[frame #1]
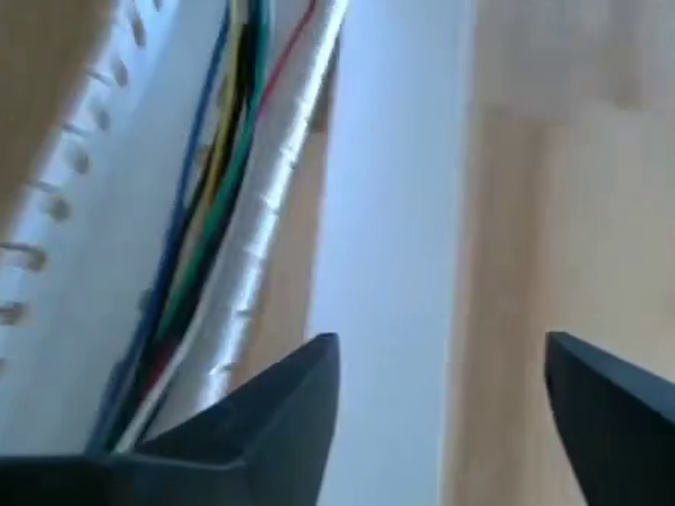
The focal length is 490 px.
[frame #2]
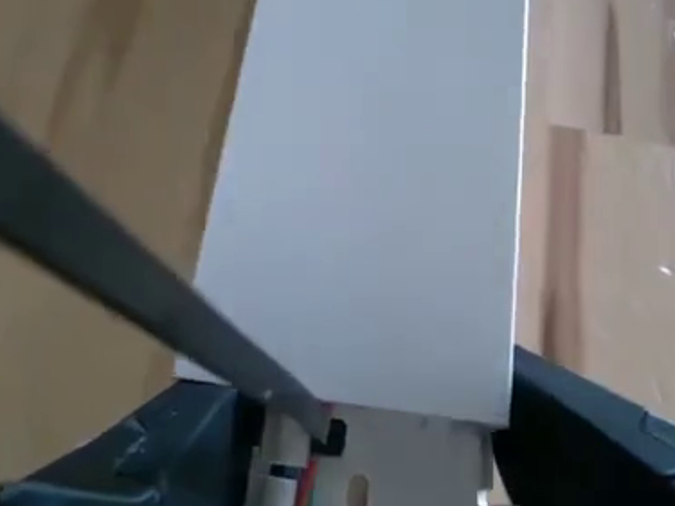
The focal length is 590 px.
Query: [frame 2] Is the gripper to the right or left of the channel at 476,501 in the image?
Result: left
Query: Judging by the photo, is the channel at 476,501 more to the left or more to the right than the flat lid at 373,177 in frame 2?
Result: right
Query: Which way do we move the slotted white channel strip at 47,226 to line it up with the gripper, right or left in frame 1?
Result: right
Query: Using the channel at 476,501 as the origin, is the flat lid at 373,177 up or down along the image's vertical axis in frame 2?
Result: up
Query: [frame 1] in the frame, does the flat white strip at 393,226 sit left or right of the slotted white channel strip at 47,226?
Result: right
